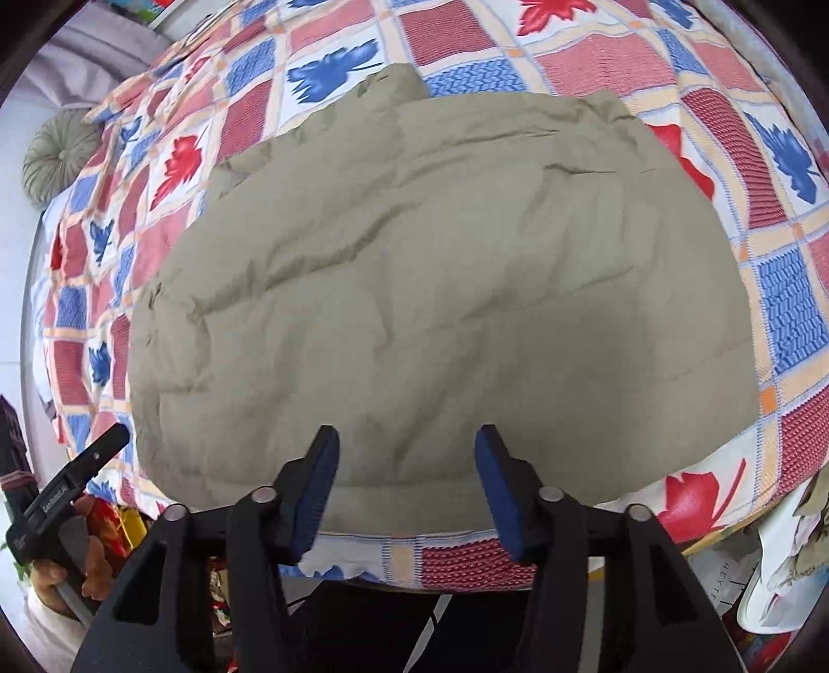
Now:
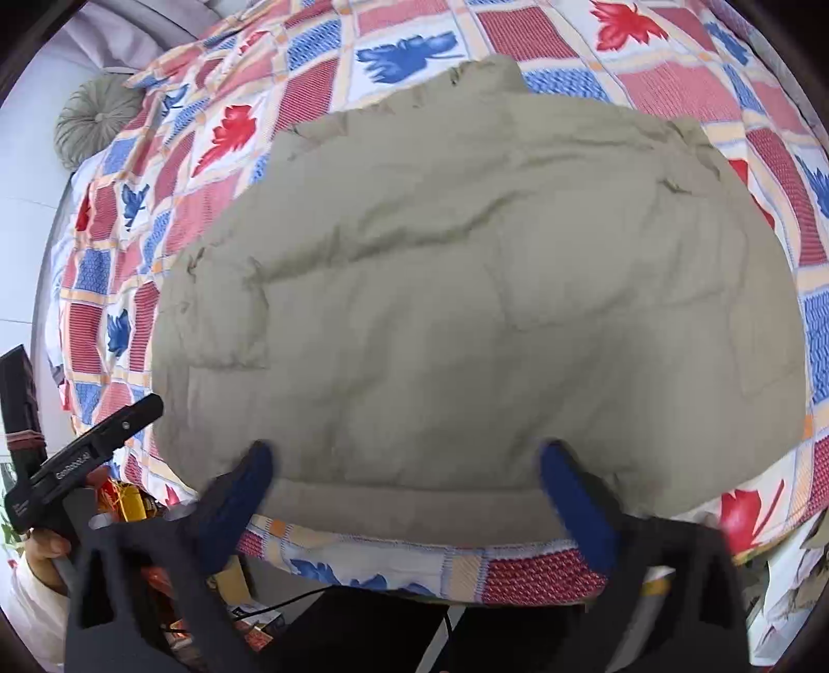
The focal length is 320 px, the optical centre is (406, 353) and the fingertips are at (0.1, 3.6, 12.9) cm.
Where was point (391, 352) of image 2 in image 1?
[298, 369]
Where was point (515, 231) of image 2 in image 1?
[396, 246]
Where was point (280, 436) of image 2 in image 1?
[228, 448]
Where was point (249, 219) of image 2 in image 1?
[189, 260]
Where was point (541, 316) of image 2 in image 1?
[419, 325]
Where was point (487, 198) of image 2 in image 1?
[372, 216]
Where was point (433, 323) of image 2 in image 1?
[328, 341]
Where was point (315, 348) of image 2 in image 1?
[244, 370]
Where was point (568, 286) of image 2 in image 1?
[444, 292]
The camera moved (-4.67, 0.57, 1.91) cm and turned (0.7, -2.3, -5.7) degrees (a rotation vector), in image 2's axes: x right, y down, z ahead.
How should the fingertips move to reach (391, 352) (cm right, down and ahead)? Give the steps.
Same point in image 1: (298, 369)
Lens distortion: small
With the camera's turn undone = (298, 369) rotated by (-0.7, 2.3, 5.7) degrees = (311, 363)
Shift in x = 311 - 391 = -80 px
Pixels from centre = 311 - 406 = -95 px
Depth = (focal length * move right - pixels from centre * move ahead) / shift = (320 * (-4.67) - (-95) * 1.91) / (-80) = (-1494.4 - (-181.45)) / (-80) = -1312.95 / (-80) = 16.4 cm
Right of the camera = (x - centre x) * depth / focal length = (391 - 406) * 16.4 / 320 = -0.8 cm
Down from the camera = (y - centre y) * depth / focal length = (352 - 353) * 16.4 / 320 = -0.1 cm
Offset = (right, down, depth) - fingertips = (-0.8, -0.1, 16.4) - (0.1, 3.6, 12.9) = (-0.9, -3.7, 3.5) cm
Is that point where the fingertips would close? no
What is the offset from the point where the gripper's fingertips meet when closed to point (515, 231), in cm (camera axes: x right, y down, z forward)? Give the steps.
Same point in image 1: (396, 246)
Lens distortion: too large to triangulate
Depth ~ 14.3 cm
Right of the camera ~ 5.4 cm
Down from the camera ~ -6.0 cm
Offset = (right, down, depth) - fingertips = (5.4, -6.0, 14.3) - (0.1, 3.6, 12.9) = (5.3, -9.6, 1.4) cm
Is that point where the fingertips would close? no
